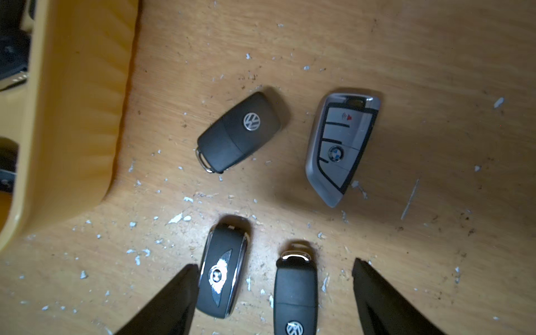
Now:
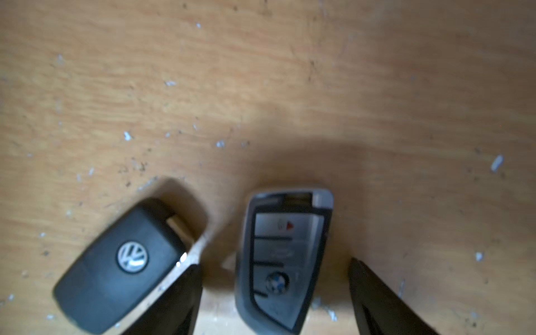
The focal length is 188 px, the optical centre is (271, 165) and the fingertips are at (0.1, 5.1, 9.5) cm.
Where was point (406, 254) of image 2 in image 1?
[423, 159]
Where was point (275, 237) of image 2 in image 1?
[339, 123]
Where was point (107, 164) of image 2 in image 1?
[232, 73]
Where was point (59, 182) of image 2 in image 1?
[201, 81]
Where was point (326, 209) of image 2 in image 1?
[374, 109]
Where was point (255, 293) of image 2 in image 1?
[320, 159]
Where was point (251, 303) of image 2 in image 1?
[317, 165]
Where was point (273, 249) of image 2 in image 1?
[336, 131]
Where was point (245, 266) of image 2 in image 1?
[317, 140]
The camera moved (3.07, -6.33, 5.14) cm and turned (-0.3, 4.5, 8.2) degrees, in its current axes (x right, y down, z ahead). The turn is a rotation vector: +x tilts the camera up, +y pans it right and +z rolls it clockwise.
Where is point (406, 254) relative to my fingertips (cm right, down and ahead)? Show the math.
Match in image 1: (423, 159)
Lens distortion: small
Without the rotation = (423, 159) rotated by (0.3, -4.5, -8.2) degrees = (398, 139)
Disparity in y = 139 - 254 = -115 px
Pixels from centre = 139 - 165 = -26 px
Depth = (focal length × move down - pixels from centre × move ahead) / disparity = (188 × (-6.33) - (-26) × 5.14) / (-115) = (-1190.04 - (-133.64)) / (-115) = -1056.4 / (-115) = 9.2 cm
Right of the camera ≈ 6.6 cm
Down from the camera ≈ 4.1 cm
From the fingertips = (right, down, depth) - fingertips = (6.6, 4.1, 9.2) - (0.1, 5.1, 9.5) = (6.5, -1.0, -0.3) cm
Between the fingers? no
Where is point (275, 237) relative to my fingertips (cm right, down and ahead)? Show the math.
Match in image 1: (339, 123)
Lens distortion: small
Without the rotation = (339, 123) rotated by (0.3, -4.5, -8.2) degrees = (316, 115)
Disparity in y = 115 - 237 = -122 px
Pixels from centre = 115 - 165 = -50 px
Depth = (focal length × move down - pixels from centre × move ahead) / disparity = (188 × (-6.33) - (-50) × 5.14) / (-122) = (-1190.04 - (-257)) / (-122) = -933.04 / (-122) = 7.6 cm
Right of the camera ≈ 0.2 cm
Down from the camera ≈ 2.7 cm
From the fingertips = (right, down, depth) - fingertips = (0.2, 2.7, 7.6) - (0.1, 5.1, 9.5) = (0.1, -2.4, -1.9) cm
Between the fingers? no
